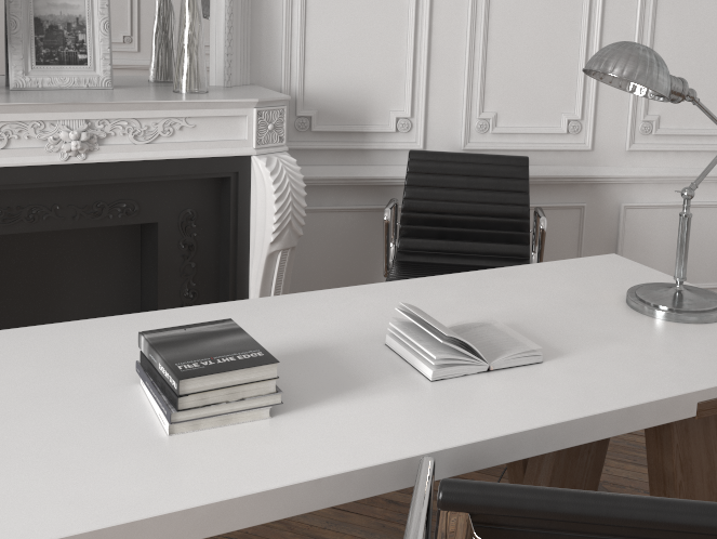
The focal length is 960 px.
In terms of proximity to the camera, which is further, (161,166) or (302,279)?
(302,279)

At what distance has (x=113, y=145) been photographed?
3172 millimetres

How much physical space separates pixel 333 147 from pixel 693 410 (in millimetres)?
2174

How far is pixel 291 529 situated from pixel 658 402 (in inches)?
51.7

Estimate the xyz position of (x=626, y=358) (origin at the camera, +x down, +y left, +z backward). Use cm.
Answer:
(20, -60, -216)

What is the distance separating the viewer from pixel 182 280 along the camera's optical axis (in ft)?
11.6

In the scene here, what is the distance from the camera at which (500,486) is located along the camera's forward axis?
127 cm

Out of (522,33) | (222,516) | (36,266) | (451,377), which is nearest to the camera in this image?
(222,516)

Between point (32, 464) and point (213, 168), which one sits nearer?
point (32, 464)

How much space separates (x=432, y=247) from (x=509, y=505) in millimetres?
2512

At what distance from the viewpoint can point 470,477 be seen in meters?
3.18

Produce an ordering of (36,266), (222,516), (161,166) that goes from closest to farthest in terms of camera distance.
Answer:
(222,516)
(161,166)
(36,266)

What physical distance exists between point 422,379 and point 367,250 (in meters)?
2.03

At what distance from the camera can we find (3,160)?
3.04 meters

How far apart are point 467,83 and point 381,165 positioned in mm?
493

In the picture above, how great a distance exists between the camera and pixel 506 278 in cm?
271

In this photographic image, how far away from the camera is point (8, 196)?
10.5 feet

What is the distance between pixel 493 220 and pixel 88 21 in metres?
1.65

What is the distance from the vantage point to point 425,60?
12.6 ft

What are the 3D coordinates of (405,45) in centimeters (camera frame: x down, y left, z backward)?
(-91, -19, -381)

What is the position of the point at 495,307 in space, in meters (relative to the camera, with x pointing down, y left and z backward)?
(0.10, -0.35, -2.47)

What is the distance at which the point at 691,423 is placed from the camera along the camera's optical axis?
2.14 m

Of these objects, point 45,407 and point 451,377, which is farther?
point 451,377
